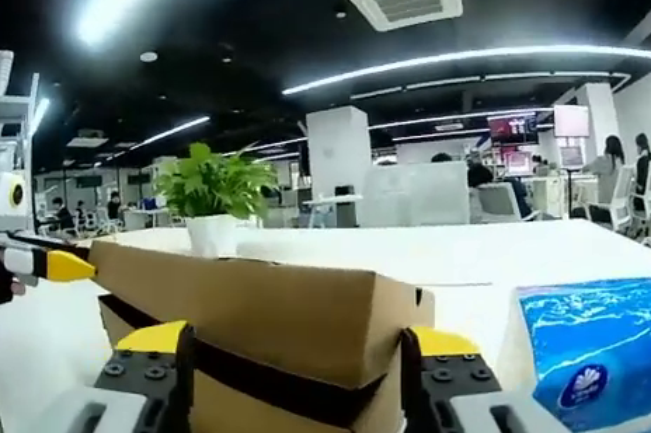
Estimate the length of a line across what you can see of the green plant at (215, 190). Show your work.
True size ≈ 16.8 cm
Edge pixels: (215, 214), (216, 154)
Size in pixels = √((216 − 215)² + (214 − 154)²) = 60 px
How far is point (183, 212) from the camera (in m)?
0.802
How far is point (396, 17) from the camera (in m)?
2.302
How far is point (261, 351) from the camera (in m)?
0.099
